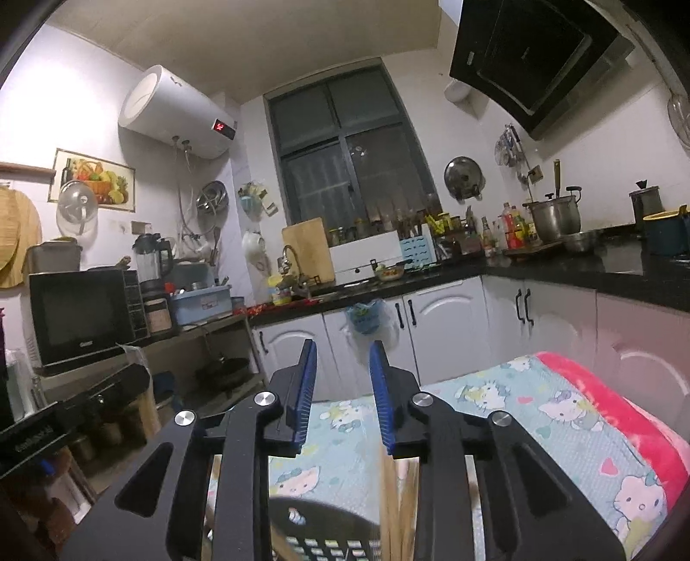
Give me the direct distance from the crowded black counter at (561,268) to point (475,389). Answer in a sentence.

The segment joining the crowded black counter at (561,268) and point (475,389) has a length of 0.38 m.

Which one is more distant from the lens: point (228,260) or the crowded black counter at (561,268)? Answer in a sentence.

For point (228,260) versus the crowded black counter at (561,268), the deeper object is point (228,260).

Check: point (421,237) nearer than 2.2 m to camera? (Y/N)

Y

